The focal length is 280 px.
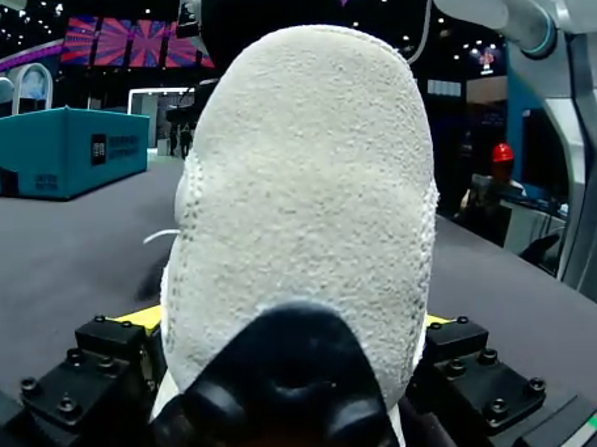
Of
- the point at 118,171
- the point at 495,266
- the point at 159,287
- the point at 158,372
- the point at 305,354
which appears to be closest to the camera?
the point at 305,354

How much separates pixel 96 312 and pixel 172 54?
5.862 meters

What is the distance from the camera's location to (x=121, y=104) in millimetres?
4205

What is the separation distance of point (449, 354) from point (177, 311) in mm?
71

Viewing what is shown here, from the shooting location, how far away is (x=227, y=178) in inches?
2.17

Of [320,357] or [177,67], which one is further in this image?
[177,67]

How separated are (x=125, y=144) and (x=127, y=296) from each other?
0.478m

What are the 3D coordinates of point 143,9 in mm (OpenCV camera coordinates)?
(-3100, -4217, 3645)

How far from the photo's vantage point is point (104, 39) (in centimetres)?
357.3

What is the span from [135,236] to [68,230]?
8.9 cm

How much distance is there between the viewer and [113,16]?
11.238 feet

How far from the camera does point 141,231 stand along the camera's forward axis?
25.5 cm

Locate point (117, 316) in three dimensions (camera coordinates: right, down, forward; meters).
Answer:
(-0.104, 0.055, 0.129)

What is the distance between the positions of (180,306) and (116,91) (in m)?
5.905

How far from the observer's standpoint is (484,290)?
195mm

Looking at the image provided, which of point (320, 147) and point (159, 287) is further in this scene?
point (159, 287)

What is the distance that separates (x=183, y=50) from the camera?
14.324ft

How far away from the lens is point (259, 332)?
0.163 feet

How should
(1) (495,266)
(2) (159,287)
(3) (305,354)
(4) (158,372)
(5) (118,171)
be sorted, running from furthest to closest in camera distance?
(5) (118,171) → (1) (495,266) → (2) (159,287) → (4) (158,372) → (3) (305,354)

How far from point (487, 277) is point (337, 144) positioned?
24.8cm

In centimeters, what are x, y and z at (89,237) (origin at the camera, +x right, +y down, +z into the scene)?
(-20.6, 1.7, 21.9)

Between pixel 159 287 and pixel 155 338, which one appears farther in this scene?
pixel 159 287

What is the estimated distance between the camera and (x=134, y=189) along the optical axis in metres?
0.423
